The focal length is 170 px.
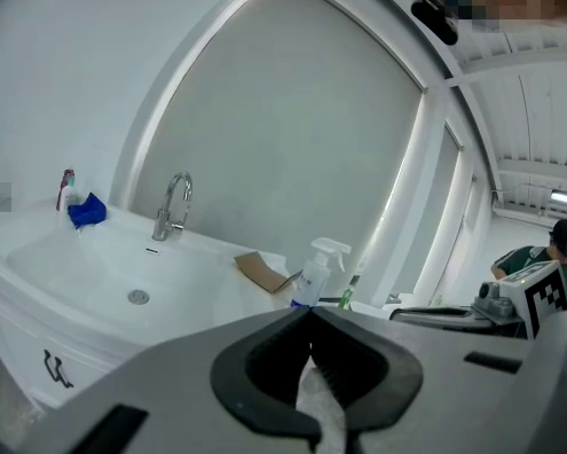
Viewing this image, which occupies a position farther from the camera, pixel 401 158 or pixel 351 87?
pixel 401 158

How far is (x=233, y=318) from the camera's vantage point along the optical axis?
371mm

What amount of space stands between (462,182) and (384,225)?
1.452 m

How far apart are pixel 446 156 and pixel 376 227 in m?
1.338

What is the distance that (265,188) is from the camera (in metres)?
0.901

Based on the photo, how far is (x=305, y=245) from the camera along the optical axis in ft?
3.508

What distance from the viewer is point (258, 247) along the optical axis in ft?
3.180

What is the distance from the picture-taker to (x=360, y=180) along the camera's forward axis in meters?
1.077

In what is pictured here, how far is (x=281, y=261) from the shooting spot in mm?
769

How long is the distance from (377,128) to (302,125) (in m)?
0.596

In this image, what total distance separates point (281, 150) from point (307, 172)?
19.3 centimetres

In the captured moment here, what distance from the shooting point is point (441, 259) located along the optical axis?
4.819ft

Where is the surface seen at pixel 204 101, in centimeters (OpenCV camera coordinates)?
(-39.6, -59.2, 69.7)

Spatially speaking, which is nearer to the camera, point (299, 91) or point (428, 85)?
point (299, 91)

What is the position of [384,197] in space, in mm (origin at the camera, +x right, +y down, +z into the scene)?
(780, -230, 1192)

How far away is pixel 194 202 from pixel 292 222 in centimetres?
53.4

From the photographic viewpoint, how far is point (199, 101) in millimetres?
691

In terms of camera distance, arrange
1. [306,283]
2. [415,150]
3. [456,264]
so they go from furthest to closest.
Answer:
[456,264] > [415,150] > [306,283]

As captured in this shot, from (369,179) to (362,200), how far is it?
0.520 feet

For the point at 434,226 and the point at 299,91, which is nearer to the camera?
the point at 299,91

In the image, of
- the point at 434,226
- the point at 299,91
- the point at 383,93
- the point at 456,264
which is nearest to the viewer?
the point at 299,91

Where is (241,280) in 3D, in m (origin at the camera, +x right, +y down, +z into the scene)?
(-0.146, 0.181, 0.578)

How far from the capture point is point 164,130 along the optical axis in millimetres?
677
